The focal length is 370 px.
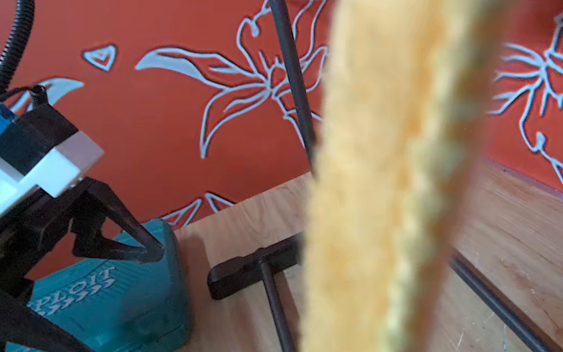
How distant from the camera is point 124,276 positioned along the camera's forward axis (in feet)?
1.51

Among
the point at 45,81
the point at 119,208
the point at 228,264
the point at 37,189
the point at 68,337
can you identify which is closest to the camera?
the point at 68,337

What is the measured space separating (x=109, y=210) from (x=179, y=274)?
0.14 meters

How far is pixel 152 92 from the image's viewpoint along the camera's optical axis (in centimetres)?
60.2

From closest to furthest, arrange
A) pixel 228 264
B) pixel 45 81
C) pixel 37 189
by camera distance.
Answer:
pixel 37 189
pixel 228 264
pixel 45 81

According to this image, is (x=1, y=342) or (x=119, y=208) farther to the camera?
(x=119, y=208)

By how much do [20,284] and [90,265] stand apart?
209 mm

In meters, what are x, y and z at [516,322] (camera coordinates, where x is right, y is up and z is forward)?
(0.209, -0.120, 0.310)

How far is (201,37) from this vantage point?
0.59 metres

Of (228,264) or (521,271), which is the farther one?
(228,264)

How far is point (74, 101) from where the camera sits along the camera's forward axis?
0.58 metres

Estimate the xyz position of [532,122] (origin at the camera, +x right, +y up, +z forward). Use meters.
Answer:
(0.349, 0.069, 0.463)

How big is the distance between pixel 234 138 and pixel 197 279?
0.796 feet

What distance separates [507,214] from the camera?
431mm

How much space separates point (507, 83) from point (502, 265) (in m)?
0.25

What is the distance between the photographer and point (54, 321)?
0.43 meters

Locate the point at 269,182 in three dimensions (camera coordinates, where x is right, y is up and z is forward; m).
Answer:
(-0.017, -0.007, 0.715)

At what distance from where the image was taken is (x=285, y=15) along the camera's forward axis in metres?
0.36

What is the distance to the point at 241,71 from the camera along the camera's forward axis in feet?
2.06

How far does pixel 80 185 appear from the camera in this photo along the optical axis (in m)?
0.33

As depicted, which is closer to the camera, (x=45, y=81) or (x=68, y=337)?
(x=68, y=337)

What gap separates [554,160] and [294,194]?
38.5 centimetres

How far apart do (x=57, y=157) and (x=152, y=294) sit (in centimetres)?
20.3
